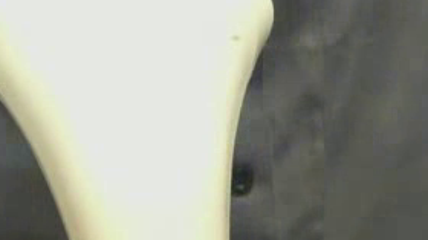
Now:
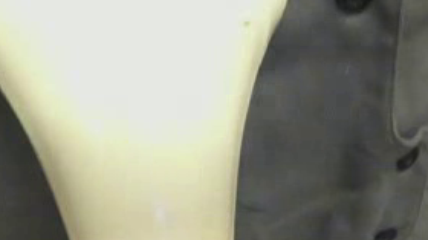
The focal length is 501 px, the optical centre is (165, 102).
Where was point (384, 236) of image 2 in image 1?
out of view
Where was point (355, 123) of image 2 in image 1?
out of view
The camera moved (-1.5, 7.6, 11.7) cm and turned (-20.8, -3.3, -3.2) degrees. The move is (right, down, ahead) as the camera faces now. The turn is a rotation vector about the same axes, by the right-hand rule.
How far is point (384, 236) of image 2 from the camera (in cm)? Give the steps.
Same point in image 1: out of view, so can't triangulate
Estimated depth ≈ 27.6 cm
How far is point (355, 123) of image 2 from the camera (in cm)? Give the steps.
Same point in image 1: out of view, so can't triangulate
Estimated depth ≈ 21.8 cm
